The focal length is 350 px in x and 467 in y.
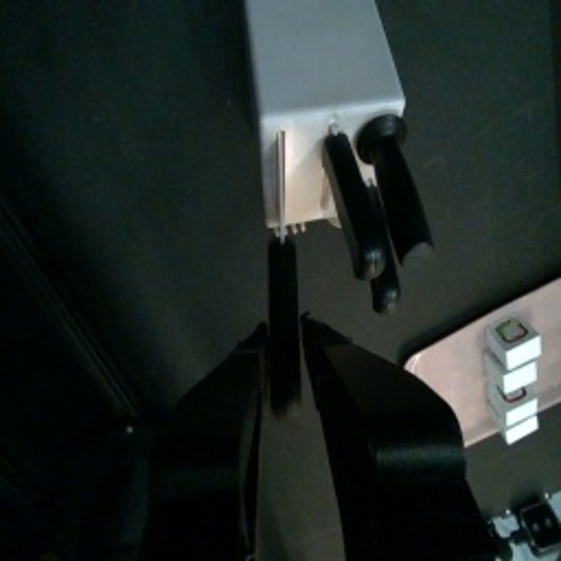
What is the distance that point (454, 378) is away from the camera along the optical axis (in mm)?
392

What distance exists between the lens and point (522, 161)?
11.86 inches

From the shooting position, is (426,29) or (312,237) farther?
(312,237)

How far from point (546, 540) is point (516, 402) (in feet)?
0.664

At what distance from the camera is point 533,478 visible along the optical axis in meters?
0.483

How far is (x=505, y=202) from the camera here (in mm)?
315

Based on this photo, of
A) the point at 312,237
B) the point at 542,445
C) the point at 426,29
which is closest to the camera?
the point at 426,29

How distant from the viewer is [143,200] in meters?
0.293

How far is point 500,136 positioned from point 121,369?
0.398m

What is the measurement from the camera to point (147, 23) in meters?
0.244

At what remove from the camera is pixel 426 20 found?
25.4 cm

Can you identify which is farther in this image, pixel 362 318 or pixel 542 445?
pixel 542 445

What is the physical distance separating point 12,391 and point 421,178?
0.441 meters

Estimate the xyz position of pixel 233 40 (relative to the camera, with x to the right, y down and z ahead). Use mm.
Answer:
(-36, -134, 251)

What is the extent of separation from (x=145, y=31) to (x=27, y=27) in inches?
3.19

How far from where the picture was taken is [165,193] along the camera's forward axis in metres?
0.292

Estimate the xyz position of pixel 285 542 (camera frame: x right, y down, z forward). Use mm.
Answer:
(6, 287, 503)
